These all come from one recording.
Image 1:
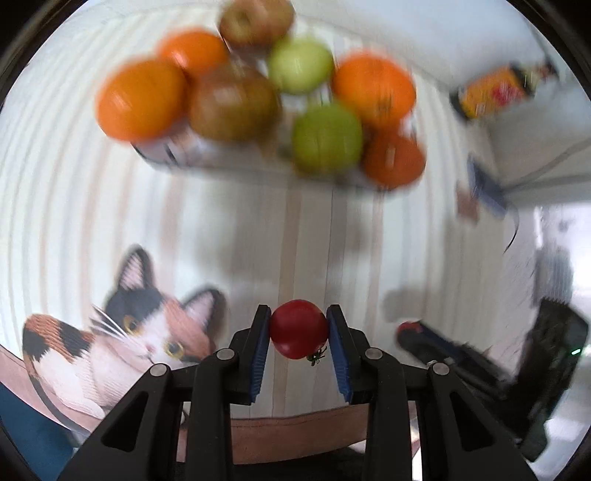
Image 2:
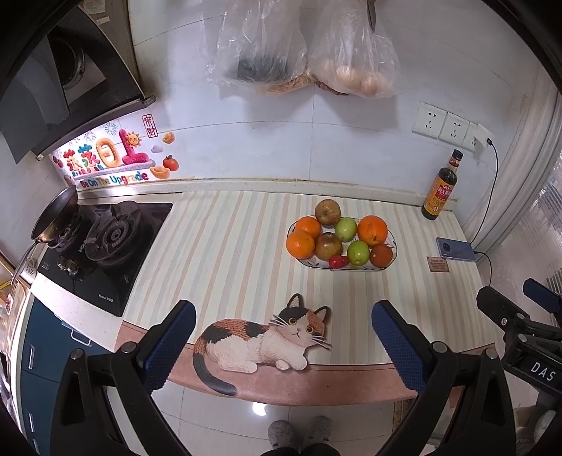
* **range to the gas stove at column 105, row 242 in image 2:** 51.9 cm
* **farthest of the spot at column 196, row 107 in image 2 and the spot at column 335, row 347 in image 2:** the spot at column 196, row 107 in image 2
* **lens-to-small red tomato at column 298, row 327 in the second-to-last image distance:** 11.1 cm
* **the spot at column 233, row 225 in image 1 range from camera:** 15.9 cm
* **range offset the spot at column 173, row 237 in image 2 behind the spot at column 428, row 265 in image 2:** 7.6 cm
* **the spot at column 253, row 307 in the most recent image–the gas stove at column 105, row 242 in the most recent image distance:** 52.9 cm
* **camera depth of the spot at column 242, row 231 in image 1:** 16.1 cm
